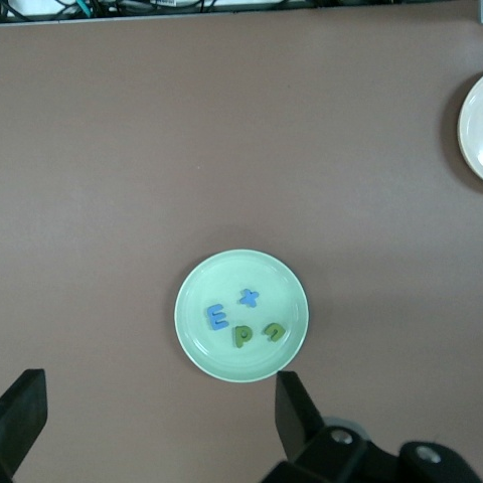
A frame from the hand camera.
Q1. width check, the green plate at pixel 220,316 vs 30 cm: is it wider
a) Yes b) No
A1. b) No

